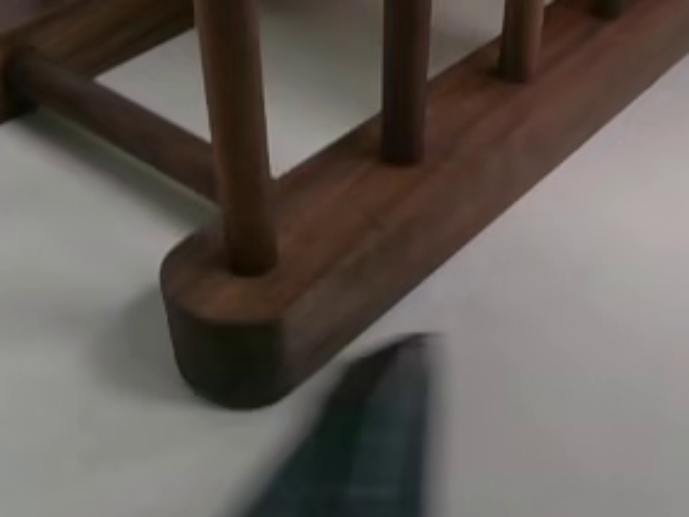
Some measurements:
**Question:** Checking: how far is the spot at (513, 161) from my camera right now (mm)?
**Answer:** Approximately 193 mm.

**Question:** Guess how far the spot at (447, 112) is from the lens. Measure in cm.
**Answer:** It's roughly 19.0 cm from the lens.

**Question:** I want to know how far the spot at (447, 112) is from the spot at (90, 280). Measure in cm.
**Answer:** About 7.4 cm, straight-line.

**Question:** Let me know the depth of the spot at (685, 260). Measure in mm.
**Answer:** The depth is 188 mm.

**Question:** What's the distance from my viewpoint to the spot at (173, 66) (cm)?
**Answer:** 23.5 cm.

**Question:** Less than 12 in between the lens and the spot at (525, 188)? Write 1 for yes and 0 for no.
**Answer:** 1

